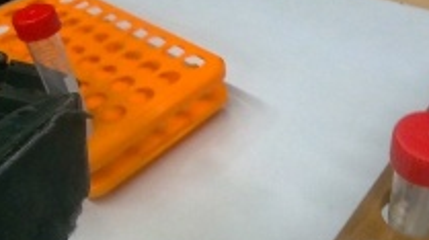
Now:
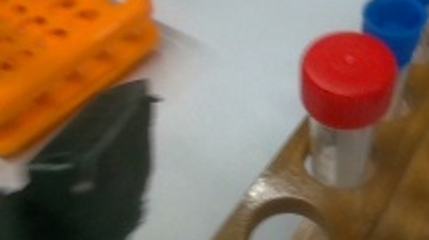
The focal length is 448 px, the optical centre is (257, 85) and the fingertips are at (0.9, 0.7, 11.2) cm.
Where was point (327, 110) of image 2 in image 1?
[413, 172]
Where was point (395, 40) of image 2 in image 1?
out of view
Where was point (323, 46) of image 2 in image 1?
[410, 122]
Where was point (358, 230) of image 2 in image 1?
out of view
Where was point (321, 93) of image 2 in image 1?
[410, 159]
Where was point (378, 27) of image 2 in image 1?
out of view
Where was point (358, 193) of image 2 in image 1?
out of view
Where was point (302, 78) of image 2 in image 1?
[393, 146]
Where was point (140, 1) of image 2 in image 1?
[216, 65]
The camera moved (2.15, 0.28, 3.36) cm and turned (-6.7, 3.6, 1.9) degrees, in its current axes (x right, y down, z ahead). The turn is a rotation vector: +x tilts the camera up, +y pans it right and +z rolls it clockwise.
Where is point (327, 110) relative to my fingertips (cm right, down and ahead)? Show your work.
Same point in image 1: (413, 172)
Lens distortion: small
With the camera's turn undone = (413, 172) rotated by (6.7, -3.6, -1.9) degrees = (382, 113)
Shift in x = 382 − 327 = 55 px
Pixels from centre = 382 − 257 = 125 px
Depth = (focal length × move right − pixels from centre × move ahead) ÷ shift = (448 × 2.15 − 125 × 3.36) ÷ 55 = (963.2 − 420) ÷ 55 = 543.2 ÷ 55 = 9.9 cm
Right of the camera = (x − centre x) × depth ÷ focal length = (327 − 257) × 9.9 ÷ 448 = 1.5 cm
Down from the camera = (y − centre y) × depth ÷ focal length = (110 − 85) × 9.9 ÷ 448 = 0.6 cm
From the fingertips = (right, down, depth) − fingertips = (1.5, 0.6, 9.9) − (0.9, 0.7, 11.2) = (0.6, -0.1, -1.3) cm
Is that point where the fingertips would close? yes
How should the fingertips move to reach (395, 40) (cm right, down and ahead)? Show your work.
Same point in image 1: out of view, so can't triangulate
Depth by eye ≈ 11.2 cm
Right of the camera = (x − centre x) × depth ÷ focal length = (395 − 257) × 11.2 ÷ 448 = 3.4 cm
Down from the camera = (y − centre y) × depth ÷ focal length = (40 − 85) × 11.2 ÷ 448 = -1.1 cm
From the fingertips = (right, down, depth) − fingertips = (3.4, -1.1, 11.2) − (0.9, 0.7, 11.2) = (2.5, -1.8, 0.0) cm
Is that point where the fingertips would close? maybe
